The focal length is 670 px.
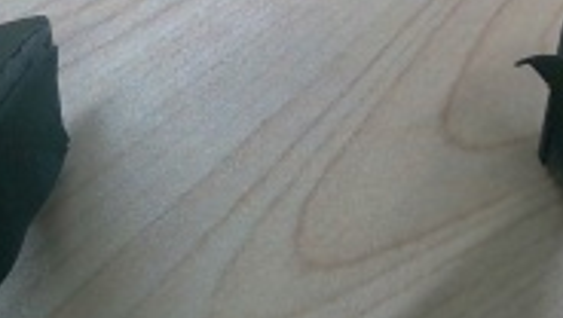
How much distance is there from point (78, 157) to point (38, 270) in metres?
0.02

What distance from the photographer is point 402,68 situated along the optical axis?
0.11 m

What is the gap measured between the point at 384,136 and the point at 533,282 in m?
0.03

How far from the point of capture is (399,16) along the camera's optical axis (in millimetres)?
116

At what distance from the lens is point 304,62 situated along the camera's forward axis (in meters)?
0.11

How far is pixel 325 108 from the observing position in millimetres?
111

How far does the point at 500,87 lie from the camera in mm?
113

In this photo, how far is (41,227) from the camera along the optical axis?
103 millimetres

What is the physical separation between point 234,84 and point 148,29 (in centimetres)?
1.8

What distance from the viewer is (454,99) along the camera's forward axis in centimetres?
11.2

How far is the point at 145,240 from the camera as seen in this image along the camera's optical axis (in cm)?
10.3

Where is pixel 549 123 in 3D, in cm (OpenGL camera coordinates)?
(4.2, 0.6, -10.6)

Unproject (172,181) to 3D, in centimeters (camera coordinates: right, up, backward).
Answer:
(-1.7, -0.3, -10.6)

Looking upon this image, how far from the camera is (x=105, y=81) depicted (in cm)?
11.1

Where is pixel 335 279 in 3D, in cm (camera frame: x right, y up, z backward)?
(0.8, -1.8, -10.3)

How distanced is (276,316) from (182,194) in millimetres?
23
